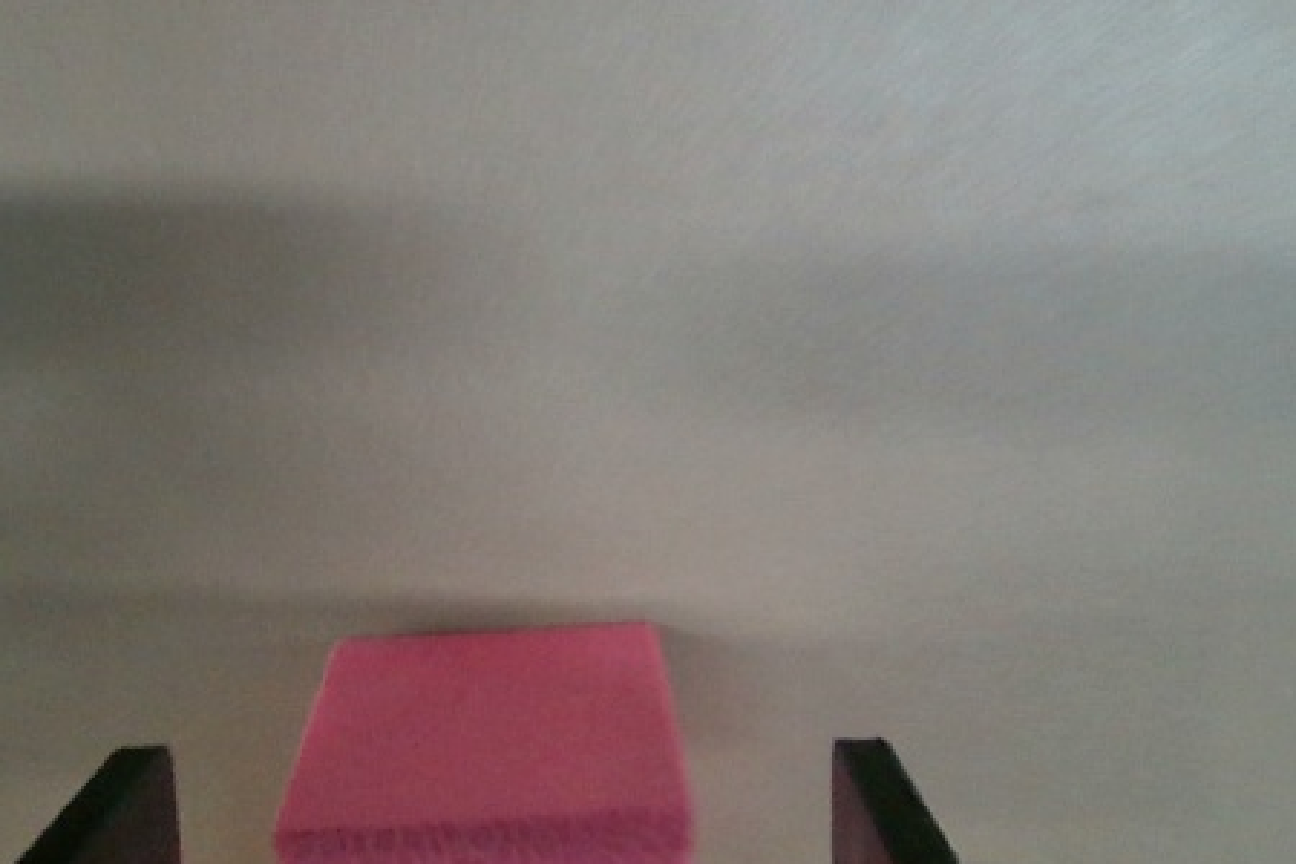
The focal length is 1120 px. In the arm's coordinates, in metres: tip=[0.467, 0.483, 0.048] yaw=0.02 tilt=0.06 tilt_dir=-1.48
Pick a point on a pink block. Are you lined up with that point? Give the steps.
Pink block: pixel (482, 833)
Spot straight below the gripper: (509, 754)
Offset right in the image ≈ -0.003 m
Offset up in the image ≈ -0.005 m
Image right, in the arm's axes = (cos(yaw), sin(yaw)) = (cos(0.02), sin(0.02)) = (1.000, 0.020)
Image up, in the arm's axes = (-sin(yaw), cos(yaw)) = (-0.020, 1.000)
Move = offset right × image right + offset up × image up = -0.003 × (1.000, 0.020) + (-0.005) × (-0.020, 1.000) = (-0.003, -0.005) m
Goal = tip + move = (0.467, 0.483) + (-0.003, -0.005) = (0.464, 0.478) m
Distance to move = √((-0.003)² + (-0.005)²) = 0.006 m
Lined up (within 0.02 m)? 0.006 < 0.02, so yes
